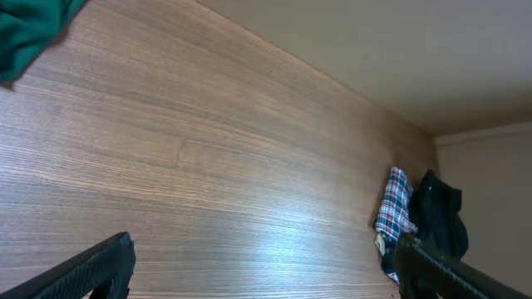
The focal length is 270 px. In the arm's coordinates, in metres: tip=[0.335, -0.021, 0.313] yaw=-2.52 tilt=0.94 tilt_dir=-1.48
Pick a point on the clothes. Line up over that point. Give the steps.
Clothes: pixel (30, 30)
Going straight down, the gripper lands at: (122, 236)
Error right in the image ≈ -0.143 m
Error up in the image ≈ 0.240 m
Image right, in the arm's axes = (cos(yaw), sin(yaw)) = (cos(-2.52), sin(-2.52)) = (-0.813, -0.582)
Image up, in the arm's axes = (-sin(yaw), cos(yaw)) = (0.582, -0.813)
Move = error right * image right + error up * image up = -0.143 * (-0.813, -0.582) + 0.240 * (0.582, -0.813) = (0.256, -0.112) m
Target = tip + move = (0.335, -0.021) + (0.256, -0.112) = (0.591, -0.133) m
Distance to move = sqrt(0.256^2 + (-0.112)^2) = 0.279 m
Lined up before the move (within 0.02 m)? 0.279 >= 0.02, so no
